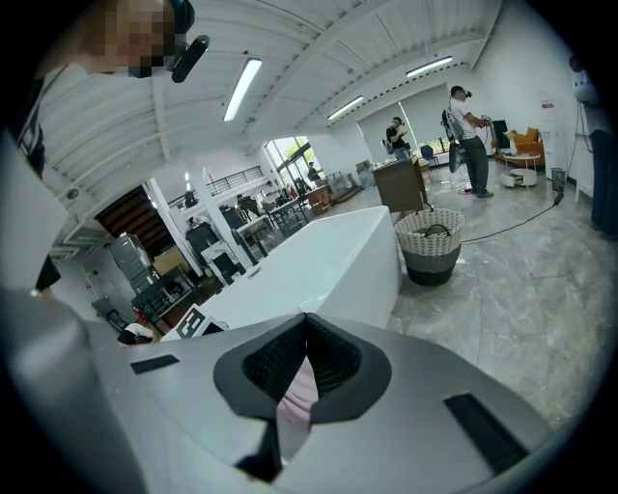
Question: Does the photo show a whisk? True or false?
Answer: False

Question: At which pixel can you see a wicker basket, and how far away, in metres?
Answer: [430, 245], 0.67 meters

